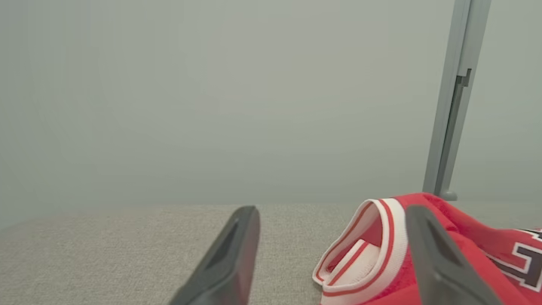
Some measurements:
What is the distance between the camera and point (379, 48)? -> 67.6 centimetres
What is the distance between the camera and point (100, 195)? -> 80.0 centimetres
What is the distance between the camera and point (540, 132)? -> 71.0 centimetres
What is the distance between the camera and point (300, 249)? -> 36.3 centimetres
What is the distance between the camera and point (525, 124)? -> 70.8 centimetres
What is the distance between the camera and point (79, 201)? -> 80.2 centimetres
